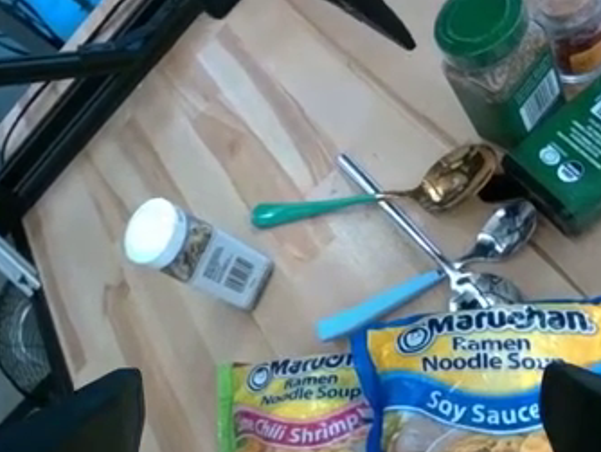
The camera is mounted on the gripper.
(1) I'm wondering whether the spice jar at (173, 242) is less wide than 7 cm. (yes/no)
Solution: yes
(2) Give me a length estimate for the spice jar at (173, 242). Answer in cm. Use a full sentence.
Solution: The real-world length of the spice jar at (173, 242) comes to approximately 10.7 cm.
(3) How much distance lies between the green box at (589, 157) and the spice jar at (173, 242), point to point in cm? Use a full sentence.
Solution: A string stretched from the green box at (589, 157) to the spice jar at (173, 242) would measure 24.2 cm.
